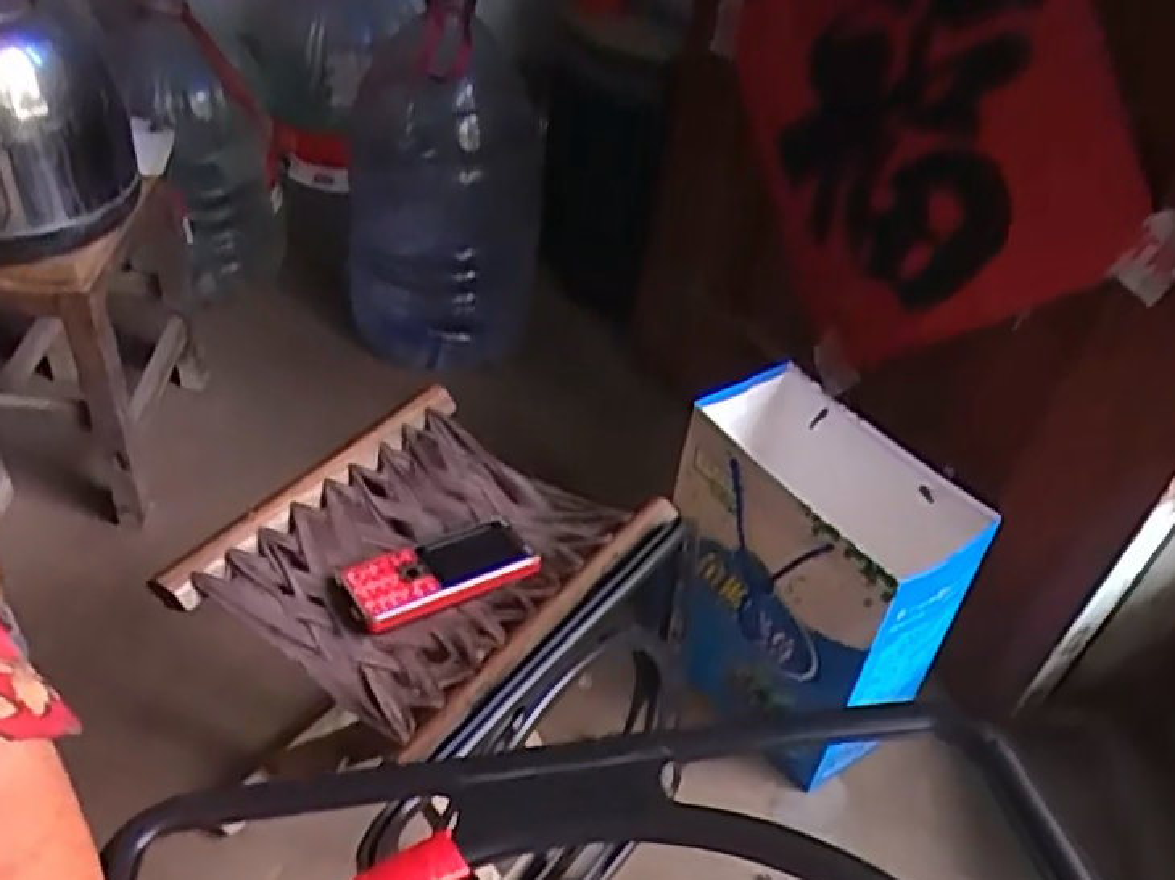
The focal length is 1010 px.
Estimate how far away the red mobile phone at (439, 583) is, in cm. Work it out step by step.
Edges: (352, 606), (523, 539)
Real size parallel to the image plane ≈ 12.3 cm
Size in pixels = √((523 - 352)² + (606 - 539)²) = 184 px
Depth = focal length · real size / size in pixels = 1010 · 12.3 / 184 = 67.5 cm
